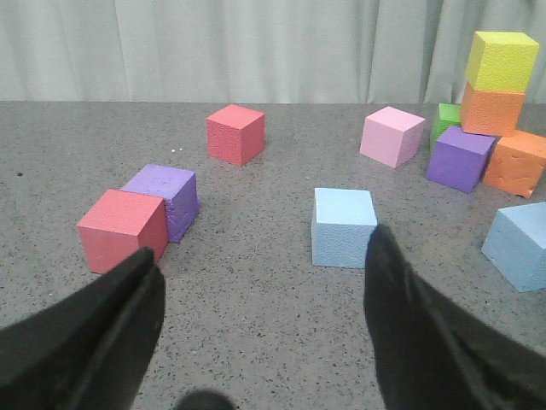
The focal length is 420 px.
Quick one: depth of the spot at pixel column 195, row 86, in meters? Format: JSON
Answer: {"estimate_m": 0.778}
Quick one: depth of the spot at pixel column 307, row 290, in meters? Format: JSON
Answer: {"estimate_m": 0.414}
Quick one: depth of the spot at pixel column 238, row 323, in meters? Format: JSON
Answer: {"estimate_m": 0.380}
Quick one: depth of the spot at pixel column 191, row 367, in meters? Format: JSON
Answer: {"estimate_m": 0.343}
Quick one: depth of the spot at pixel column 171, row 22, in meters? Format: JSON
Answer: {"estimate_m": 0.712}
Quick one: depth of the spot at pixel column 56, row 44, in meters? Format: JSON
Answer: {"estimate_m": 0.729}
